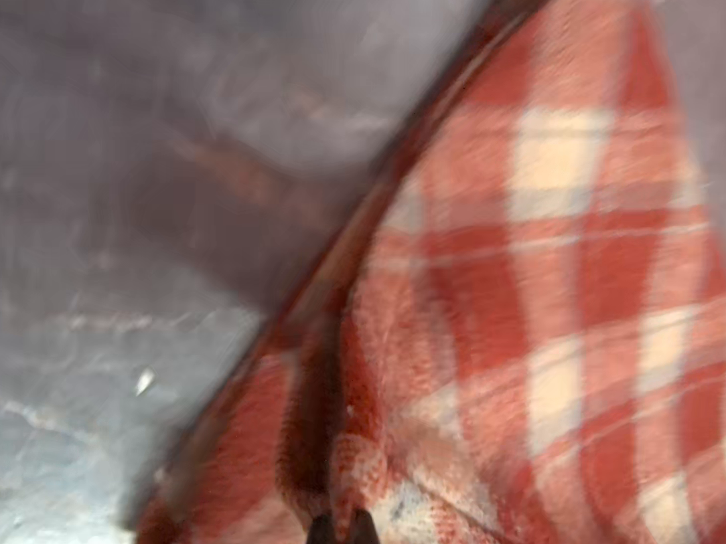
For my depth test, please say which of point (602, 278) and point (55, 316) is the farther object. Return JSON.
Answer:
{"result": "point (602, 278)"}
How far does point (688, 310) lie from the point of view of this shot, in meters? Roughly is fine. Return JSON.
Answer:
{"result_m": 0.29}
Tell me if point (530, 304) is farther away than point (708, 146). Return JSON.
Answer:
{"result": false}
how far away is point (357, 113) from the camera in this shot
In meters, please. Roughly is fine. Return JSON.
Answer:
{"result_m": 0.16}
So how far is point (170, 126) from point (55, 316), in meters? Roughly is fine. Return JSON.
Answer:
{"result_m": 0.06}
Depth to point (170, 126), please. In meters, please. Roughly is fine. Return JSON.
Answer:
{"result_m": 0.13}
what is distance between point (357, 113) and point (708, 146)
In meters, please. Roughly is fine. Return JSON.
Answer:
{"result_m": 0.27}
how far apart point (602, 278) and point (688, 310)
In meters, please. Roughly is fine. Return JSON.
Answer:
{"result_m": 0.09}
